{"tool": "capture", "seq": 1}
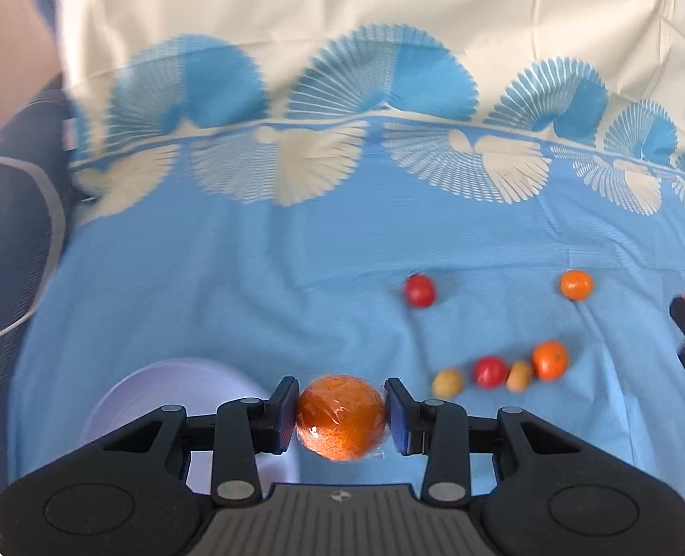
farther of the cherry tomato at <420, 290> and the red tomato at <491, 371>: the cherry tomato
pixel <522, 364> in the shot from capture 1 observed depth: 288 mm
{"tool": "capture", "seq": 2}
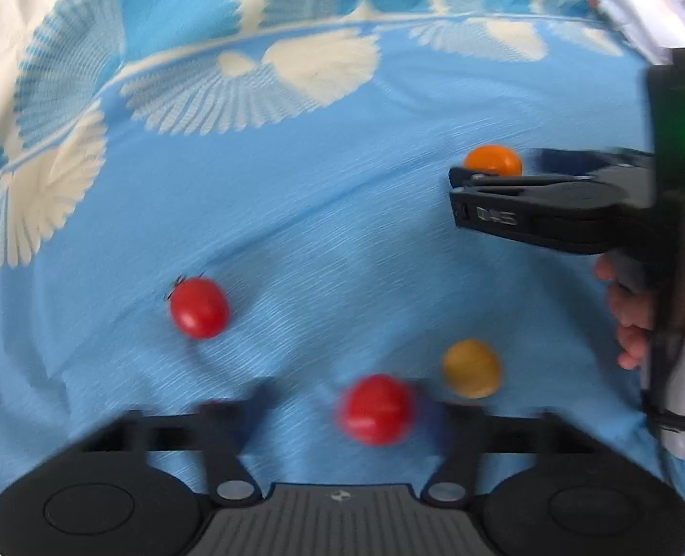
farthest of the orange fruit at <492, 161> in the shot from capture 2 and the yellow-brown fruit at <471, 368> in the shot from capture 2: the orange fruit
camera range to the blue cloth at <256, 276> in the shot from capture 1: 359 mm
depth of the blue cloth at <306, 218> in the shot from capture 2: 206 mm
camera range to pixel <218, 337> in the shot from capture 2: 168 mm
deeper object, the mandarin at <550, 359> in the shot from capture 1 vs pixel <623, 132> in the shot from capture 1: pixel <623, 132> in the shot from capture 1
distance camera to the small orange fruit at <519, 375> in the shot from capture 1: 282 mm
